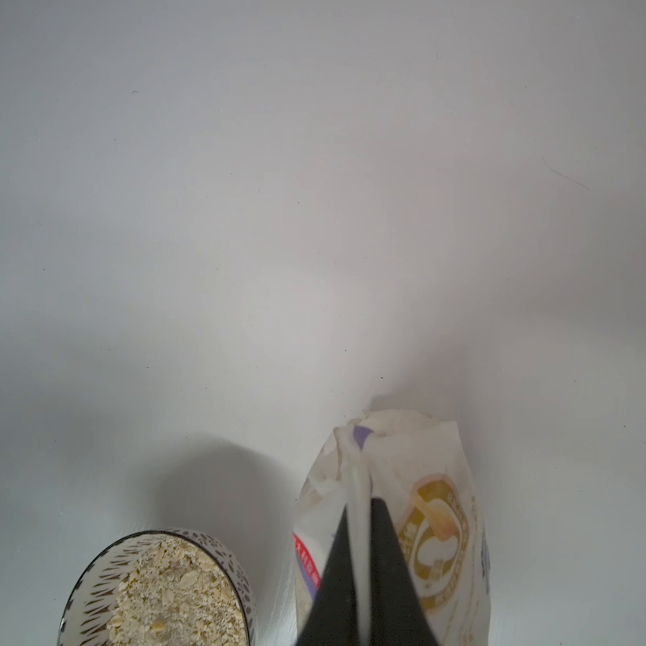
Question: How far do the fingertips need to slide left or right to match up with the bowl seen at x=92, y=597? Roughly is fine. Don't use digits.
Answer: left: one hundred sixty-nine millimetres

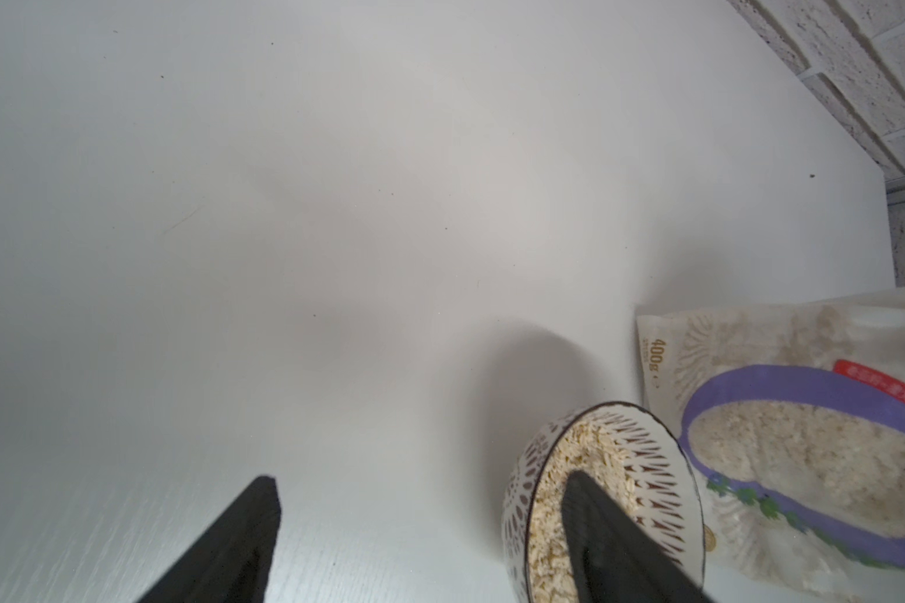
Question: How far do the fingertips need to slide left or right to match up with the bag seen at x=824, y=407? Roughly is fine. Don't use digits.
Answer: right: two hundred five millimetres

